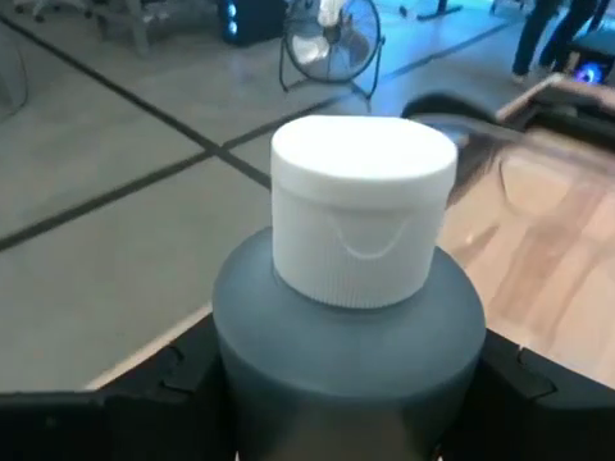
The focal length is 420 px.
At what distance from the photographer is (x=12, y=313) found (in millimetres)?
1263

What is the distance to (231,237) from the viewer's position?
1563 millimetres

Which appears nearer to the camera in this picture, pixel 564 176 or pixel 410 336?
pixel 410 336

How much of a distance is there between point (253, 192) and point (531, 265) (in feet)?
5.094

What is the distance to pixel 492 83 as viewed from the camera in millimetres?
2675

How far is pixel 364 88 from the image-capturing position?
258.8cm

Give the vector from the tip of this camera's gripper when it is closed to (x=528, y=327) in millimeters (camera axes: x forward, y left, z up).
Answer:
(136, -122, -37)

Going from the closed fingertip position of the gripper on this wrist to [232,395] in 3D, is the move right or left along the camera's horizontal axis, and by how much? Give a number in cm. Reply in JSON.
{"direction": "left", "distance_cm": 2.2}

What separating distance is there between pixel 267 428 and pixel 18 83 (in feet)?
10.274

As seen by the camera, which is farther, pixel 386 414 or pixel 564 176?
pixel 564 176

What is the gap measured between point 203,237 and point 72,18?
10.504 feet

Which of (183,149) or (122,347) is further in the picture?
(183,149)

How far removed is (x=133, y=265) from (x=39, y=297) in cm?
30.2

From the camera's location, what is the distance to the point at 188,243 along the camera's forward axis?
1.526m

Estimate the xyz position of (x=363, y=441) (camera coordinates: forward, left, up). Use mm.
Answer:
(68, -9, -35)

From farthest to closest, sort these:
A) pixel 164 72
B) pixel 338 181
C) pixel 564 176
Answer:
pixel 164 72 → pixel 564 176 → pixel 338 181

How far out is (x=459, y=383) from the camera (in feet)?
0.219

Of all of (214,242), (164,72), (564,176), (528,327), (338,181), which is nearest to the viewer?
(338,181)

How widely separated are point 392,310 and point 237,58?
10.465 ft

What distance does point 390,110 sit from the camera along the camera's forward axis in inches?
92.69

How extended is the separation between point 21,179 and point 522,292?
6.848ft

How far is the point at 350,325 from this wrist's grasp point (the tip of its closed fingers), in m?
0.042

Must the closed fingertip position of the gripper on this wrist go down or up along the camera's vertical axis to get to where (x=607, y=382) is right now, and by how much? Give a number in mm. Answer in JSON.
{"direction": "down", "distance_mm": 61}

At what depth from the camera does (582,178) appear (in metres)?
0.375

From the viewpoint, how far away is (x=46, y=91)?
2.476 metres

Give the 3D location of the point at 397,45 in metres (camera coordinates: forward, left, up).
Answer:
(3.192, -0.692, 1.419)

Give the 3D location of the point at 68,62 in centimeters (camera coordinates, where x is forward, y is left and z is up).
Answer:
(285.5, 166.3, 117.3)
